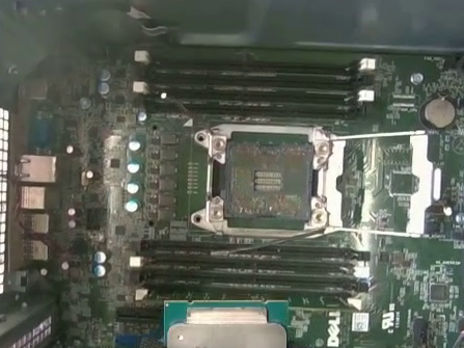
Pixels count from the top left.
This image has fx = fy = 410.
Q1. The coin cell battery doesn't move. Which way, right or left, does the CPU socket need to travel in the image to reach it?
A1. right

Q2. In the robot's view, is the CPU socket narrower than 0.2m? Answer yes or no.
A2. yes

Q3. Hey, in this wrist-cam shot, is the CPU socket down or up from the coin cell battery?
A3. down

